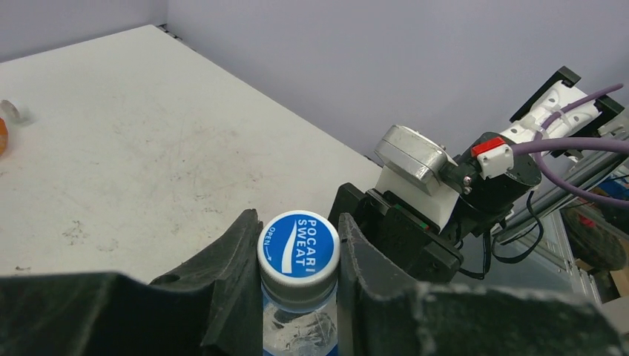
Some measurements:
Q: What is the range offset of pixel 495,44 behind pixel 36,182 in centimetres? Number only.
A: 15.0
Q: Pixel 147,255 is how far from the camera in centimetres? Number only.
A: 44.6
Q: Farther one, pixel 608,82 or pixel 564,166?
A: pixel 564,166
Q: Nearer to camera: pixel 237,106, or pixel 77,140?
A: pixel 77,140
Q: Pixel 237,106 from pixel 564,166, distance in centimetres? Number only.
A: 73.4
